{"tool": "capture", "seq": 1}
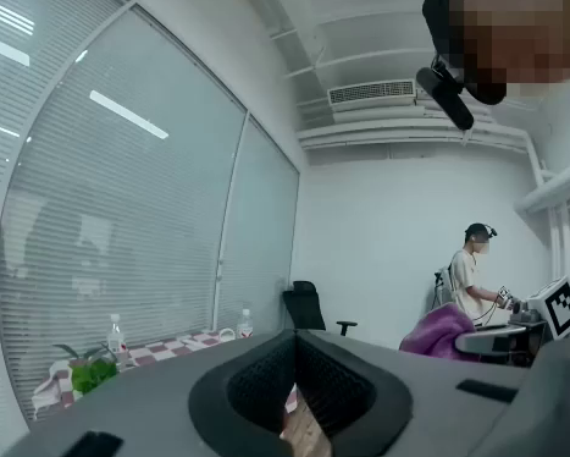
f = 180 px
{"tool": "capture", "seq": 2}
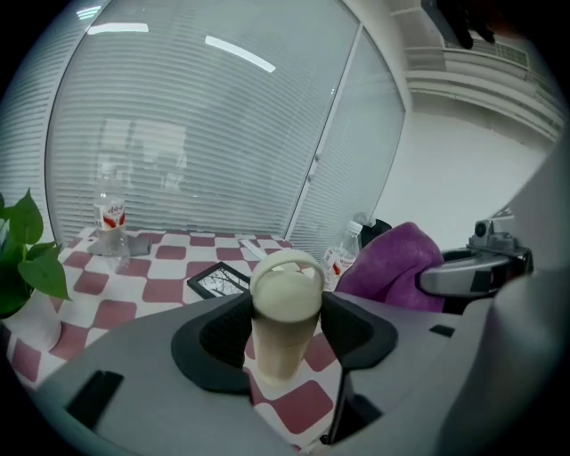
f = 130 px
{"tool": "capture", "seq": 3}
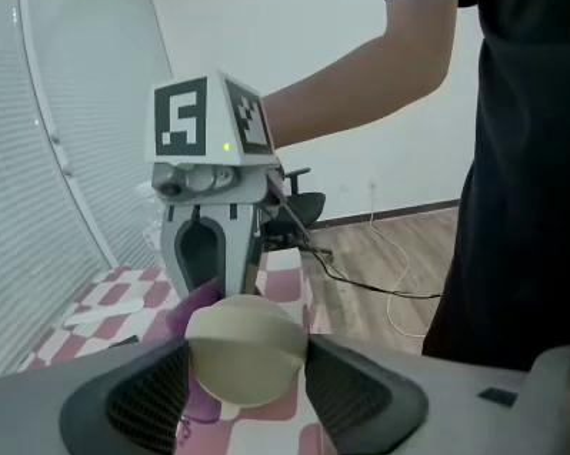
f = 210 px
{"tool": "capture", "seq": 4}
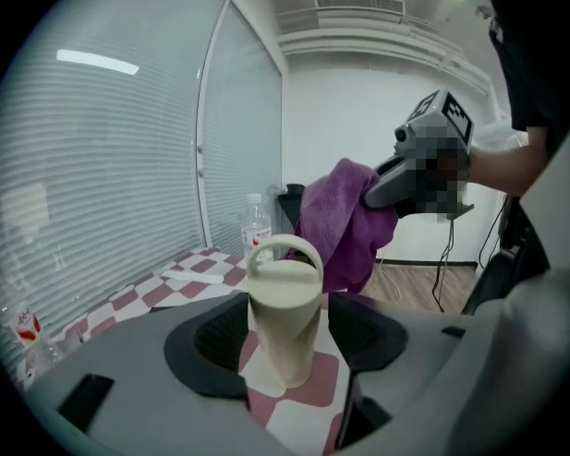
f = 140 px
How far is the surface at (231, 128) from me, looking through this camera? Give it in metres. ~0.69 metres
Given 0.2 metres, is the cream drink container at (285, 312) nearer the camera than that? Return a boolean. true
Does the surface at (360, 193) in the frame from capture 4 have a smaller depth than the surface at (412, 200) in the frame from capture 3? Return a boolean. true
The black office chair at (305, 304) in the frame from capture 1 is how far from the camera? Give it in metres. ~1.92 metres
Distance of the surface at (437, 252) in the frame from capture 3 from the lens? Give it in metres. ~1.49 metres
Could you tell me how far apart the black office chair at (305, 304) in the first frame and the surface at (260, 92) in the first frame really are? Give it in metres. ~2.23 metres
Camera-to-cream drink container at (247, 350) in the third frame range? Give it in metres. ~0.10 metres
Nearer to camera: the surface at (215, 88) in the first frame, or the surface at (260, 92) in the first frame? the surface at (215, 88) in the first frame
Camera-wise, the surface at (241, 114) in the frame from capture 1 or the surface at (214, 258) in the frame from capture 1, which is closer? the surface at (214, 258) in the frame from capture 1
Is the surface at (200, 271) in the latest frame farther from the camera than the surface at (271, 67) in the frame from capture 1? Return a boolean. false
